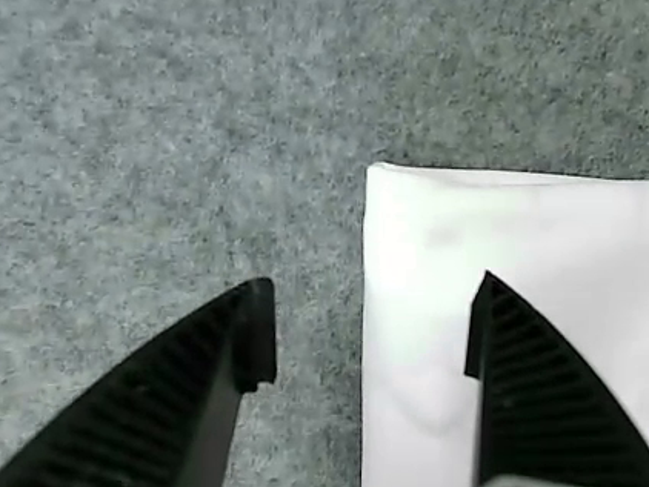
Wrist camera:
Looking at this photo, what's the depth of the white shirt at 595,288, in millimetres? 194
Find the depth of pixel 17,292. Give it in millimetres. 185
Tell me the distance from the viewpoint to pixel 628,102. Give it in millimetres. 183
